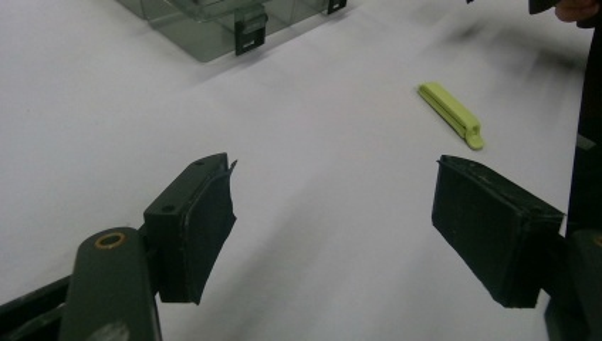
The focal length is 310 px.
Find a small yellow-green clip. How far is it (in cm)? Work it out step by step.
Pixel: (455, 112)
Opposite edges: (424, 82), (483, 142)
Apparent size = sqrt((483 - 424)^2 + (142 - 82)^2) = 84 px
Real size ≈ 6.2 cm
Distance = focal length * real size / apparent size = 310 * 6.2 / 84 = 22.9 cm
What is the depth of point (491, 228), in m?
0.078
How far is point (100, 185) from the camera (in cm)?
14.6
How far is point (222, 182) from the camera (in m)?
0.089
